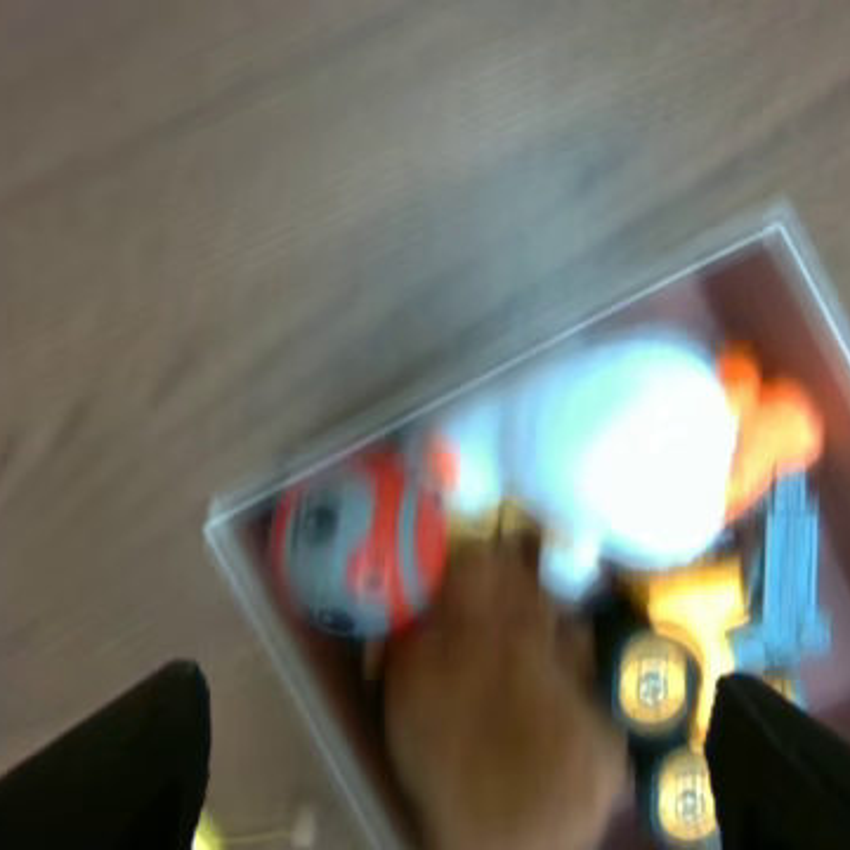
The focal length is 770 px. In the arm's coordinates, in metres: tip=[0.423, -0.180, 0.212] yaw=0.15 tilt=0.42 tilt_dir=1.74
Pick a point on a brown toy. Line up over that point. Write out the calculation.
Brown toy: pixel (504, 742)
Spot straight below the gripper: (466, 506)
Gap right in the image ≈ 0.012 m
Gap up in the image ≈ -0.073 m
Image right, in the arm's axes = (cos(yaw), sin(yaw)) = (cos(0.15), sin(0.15)) = (0.989, 0.149)
Image up, in the arm's axes = (-sin(yaw), cos(yaw)) = (-0.149, 0.989)
Move = gap right × image right + gap up × image up = 0.012 × (0.989, 0.149) + (-0.073) × (-0.149, 0.989) = (0.023, -0.070) m
New position = tip + move = (0.423, -0.180) + (0.023, -0.070) = (0.446, -0.250) m
Distance to move = √(0.023² + (-0.070)²) = 0.074 m
Already lined up (within 0.02 m)? 0.074 ≥ 0.02, so no
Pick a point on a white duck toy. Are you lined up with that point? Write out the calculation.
White duck toy: pixel (598, 437)
Spot straight below the gripper: (466, 506)
Gap right in the image ≈ 0.043 m
Gap up in the image ≈ 0.025 m
Image right, in the arm's axes = (cos(yaw), sin(yaw)) = (cos(0.15), sin(0.15)) = (0.989, 0.149)
Image up, in the arm's axes = (-sin(yaw), cos(yaw)) = (-0.149, 0.989)
Move = gap right × image right + gap up × image up = 0.043 × (0.989, 0.149) + 0.025 × (-0.149, 0.989) = (0.039, 0.031) m
New position = tip + move = (0.423, -0.180) + (0.039, 0.031) = (0.462, -0.149) m
Distance to move = √(0.039² + 0.031²) = 0.050 m
Lined up (within 0.02 m)? 0.050 ≥ 0.02, so no
